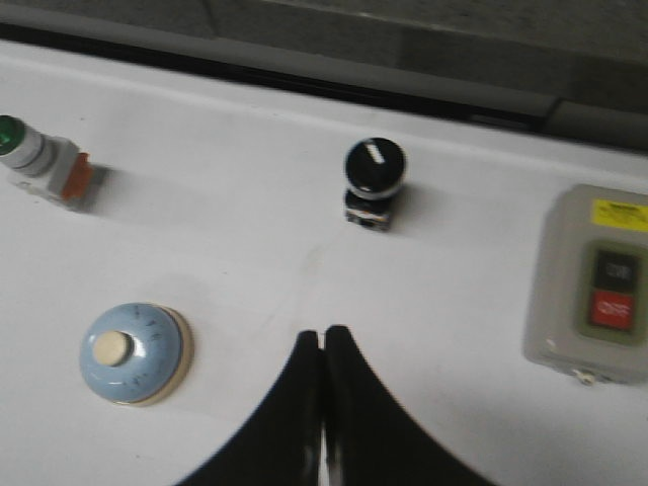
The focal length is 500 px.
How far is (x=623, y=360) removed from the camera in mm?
249

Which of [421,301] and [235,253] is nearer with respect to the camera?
[421,301]

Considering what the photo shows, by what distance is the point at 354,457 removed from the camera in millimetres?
66

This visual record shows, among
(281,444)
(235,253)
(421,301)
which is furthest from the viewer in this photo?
(235,253)

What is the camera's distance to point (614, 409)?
0.944 feet

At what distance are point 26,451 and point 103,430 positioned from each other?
0.159 ft

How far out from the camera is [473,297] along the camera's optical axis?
0.31m

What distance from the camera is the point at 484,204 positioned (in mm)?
333

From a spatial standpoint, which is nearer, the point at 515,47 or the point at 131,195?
the point at 515,47

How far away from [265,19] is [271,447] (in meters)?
0.28

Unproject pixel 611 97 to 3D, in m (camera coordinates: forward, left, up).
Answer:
(0.280, -0.161, 0.074)

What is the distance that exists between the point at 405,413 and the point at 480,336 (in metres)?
0.25

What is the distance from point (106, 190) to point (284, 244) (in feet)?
0.45

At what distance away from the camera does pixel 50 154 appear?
31.1 centimetres

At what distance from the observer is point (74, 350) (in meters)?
0.32

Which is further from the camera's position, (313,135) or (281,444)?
(313,135)

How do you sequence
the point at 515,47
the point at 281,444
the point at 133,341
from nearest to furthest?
the point at 281,444 < the point at 515,47 < the point at 133,341

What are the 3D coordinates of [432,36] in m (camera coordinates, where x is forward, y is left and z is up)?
(0.273, -0.061, 0.106)

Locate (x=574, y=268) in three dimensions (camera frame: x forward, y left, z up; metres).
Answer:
(0.265, -0.134, -0.020)

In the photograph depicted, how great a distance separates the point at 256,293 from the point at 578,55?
0.750 feet

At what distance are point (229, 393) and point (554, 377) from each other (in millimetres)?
195

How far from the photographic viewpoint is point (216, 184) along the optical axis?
35.5cm

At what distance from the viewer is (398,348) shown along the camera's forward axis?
1.012ft
